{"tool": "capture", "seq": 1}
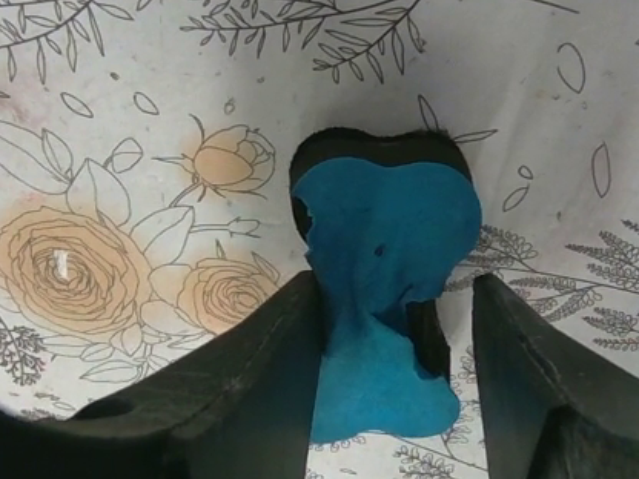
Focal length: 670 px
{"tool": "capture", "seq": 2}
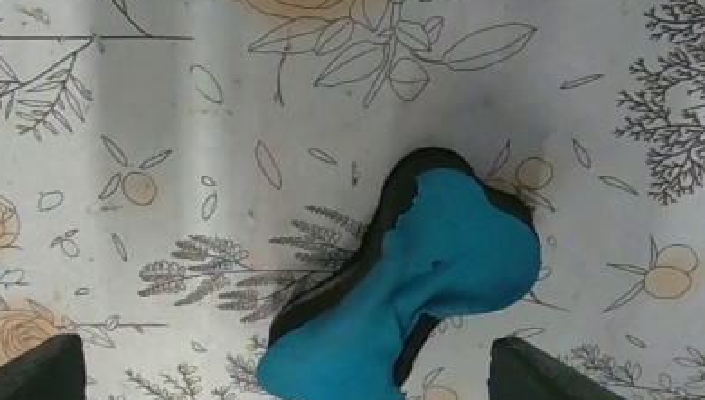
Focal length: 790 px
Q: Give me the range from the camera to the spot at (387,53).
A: 185 millimetres.
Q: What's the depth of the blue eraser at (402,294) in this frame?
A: 179 millimetres.
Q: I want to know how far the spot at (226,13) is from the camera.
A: 184 millimetres.
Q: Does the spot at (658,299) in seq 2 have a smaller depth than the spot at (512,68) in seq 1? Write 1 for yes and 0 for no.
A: 0
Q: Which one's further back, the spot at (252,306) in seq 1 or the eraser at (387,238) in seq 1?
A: The spot at (252,306) in seq 1.
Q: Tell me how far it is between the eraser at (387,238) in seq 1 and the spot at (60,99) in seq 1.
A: 78 millimetres.
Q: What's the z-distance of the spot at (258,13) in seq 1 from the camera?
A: 133 millimetres.
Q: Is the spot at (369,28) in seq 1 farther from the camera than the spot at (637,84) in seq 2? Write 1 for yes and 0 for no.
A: 0
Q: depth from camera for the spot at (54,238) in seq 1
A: 173 millimetres.
